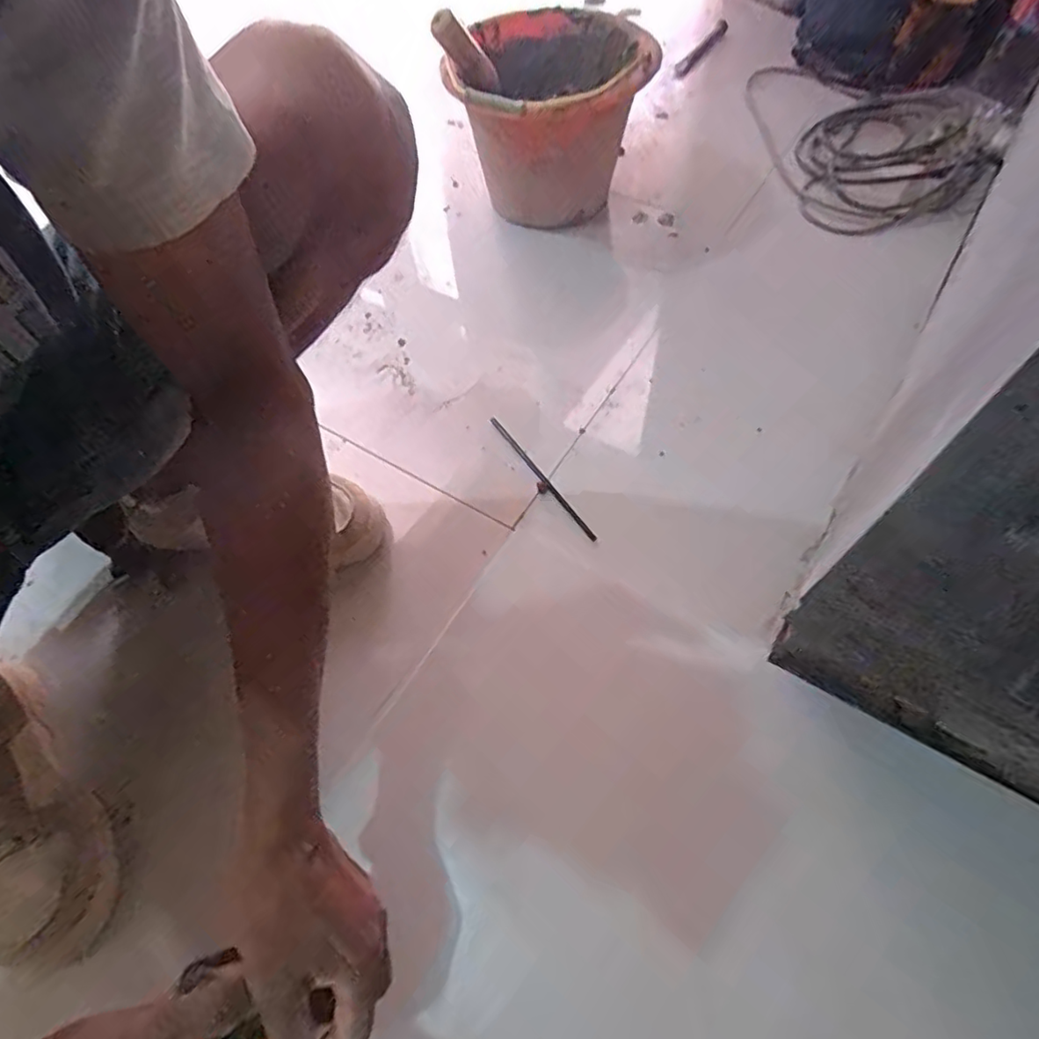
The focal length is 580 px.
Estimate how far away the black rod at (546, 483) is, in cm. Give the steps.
Edges: (489, 419), (593, 542)
Real size: about 18.1 cm
Size in the image = sqrt((593 - 489)^2 + (542 - 419)^2) = 161 px
Depth = focal length * real size / size in the image = 580 * 18.1 / 161 = 65.2 cm
